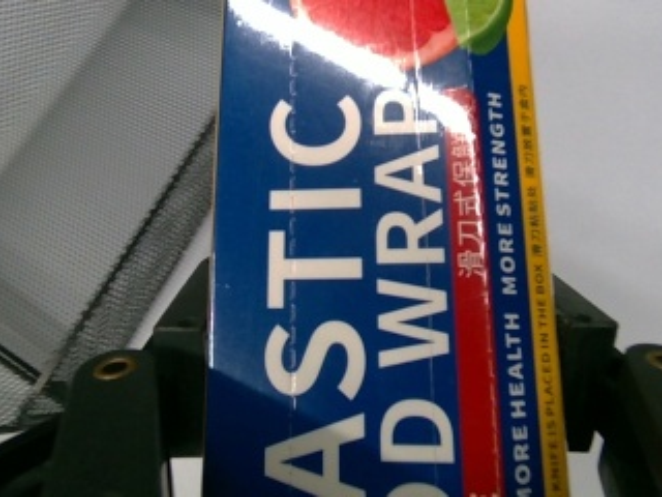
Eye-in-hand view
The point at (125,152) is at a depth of 295 mm.
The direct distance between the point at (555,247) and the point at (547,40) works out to 134 mm.
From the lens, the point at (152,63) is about 314 mm away.
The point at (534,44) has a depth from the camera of 278 mm.
